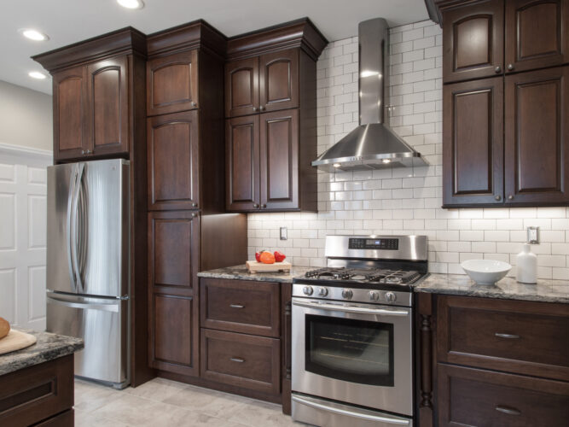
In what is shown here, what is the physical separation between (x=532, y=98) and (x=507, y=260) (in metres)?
1.05

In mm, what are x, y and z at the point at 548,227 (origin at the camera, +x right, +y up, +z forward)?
(1716, -92, 2532)

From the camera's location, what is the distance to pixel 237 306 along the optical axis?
9.45ft

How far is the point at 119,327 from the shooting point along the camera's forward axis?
311 cm

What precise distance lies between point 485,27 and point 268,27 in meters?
1.55

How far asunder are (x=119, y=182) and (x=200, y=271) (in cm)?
93

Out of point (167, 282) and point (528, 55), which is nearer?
point (528, 55)

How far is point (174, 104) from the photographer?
317cm

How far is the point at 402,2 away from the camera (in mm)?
2707

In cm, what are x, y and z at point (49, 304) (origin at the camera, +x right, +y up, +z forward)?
(-201, -77, 347)

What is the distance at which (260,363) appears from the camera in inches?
110

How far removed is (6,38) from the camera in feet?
10.8

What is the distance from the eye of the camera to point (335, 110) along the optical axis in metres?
3.27

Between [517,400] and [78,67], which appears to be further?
[78,67]

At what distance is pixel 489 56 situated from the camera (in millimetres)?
2404

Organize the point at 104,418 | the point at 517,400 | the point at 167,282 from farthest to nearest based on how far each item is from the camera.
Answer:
the point at 167,282 > the point at 104,418 > the point at 517,400

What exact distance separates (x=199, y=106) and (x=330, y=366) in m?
2.11

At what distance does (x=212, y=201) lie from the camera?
10.6ft

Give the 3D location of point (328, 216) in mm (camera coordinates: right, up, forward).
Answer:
(369, -25, 3288)

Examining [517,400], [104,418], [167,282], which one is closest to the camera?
[517,400]

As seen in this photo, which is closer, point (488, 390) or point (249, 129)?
point (488, 390)

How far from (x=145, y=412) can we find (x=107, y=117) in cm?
225

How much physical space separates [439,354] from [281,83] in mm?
2221
